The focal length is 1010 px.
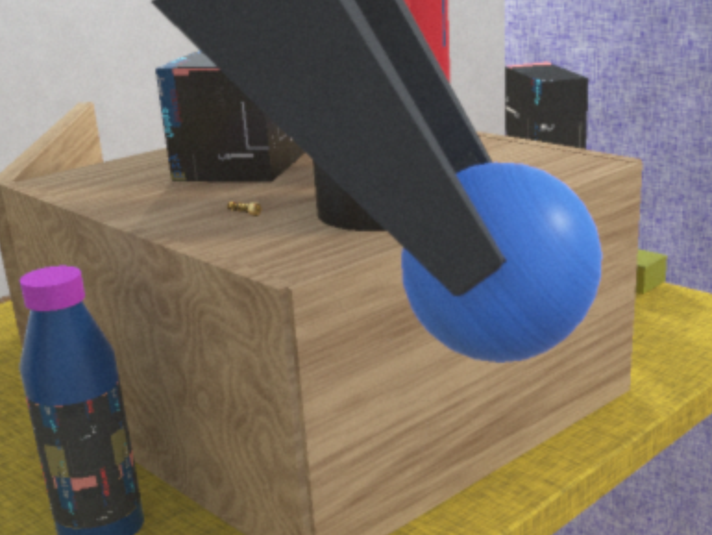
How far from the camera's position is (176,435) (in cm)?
58.3

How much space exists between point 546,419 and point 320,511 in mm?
185

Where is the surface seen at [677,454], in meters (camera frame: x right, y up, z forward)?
(0.439, -0.254, 1.344)

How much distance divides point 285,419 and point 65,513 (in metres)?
0.151

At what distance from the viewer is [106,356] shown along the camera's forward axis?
53.4 centimetres

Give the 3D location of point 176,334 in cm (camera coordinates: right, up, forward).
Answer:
(-9.7, -3.6, 54.7)

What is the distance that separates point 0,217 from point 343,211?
271 millimetres

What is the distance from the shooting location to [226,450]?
0.543 meters

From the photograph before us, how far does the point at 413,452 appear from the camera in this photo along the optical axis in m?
0.544

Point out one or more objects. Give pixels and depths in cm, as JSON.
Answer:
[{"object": "ball", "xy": [529, 276], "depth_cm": 30.6}, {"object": "bottle", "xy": [78, 415], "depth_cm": 52.6}]

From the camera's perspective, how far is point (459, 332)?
1.047 ft

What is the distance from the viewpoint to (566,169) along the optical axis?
24.68 inches

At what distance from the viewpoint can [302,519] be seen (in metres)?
0.503

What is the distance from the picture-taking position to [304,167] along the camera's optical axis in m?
0.669
